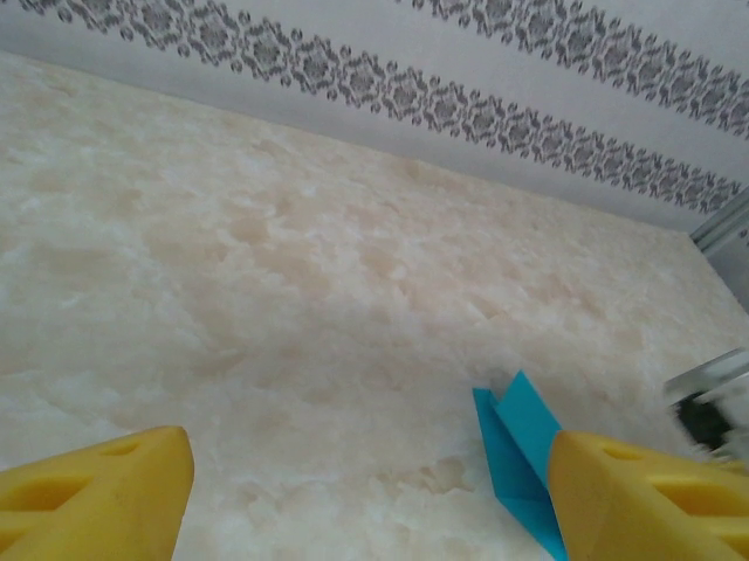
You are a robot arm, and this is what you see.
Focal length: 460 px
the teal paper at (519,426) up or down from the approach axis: Down.
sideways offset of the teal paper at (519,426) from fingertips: 11.9 cm right.
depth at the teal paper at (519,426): 36.7 cm.
